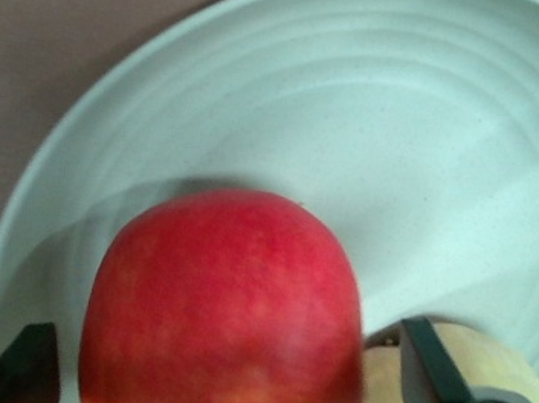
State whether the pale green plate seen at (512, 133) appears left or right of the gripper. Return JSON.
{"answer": "right"}
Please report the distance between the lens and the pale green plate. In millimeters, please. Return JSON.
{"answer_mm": 188}
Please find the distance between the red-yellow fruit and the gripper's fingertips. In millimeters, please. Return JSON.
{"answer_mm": 49}
